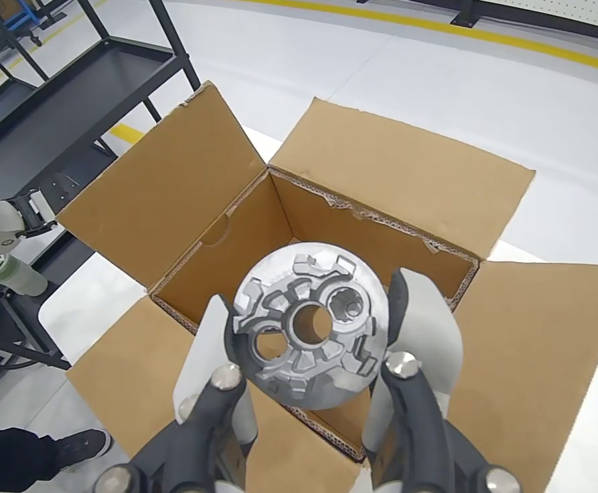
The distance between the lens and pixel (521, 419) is 0.21 m.
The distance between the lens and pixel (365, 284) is 0.11 m.
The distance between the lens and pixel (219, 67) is 2.34 m.
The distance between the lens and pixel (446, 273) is 0.38 m.
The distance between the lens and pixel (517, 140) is 1.47 m.
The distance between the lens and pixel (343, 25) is 2.31 m.
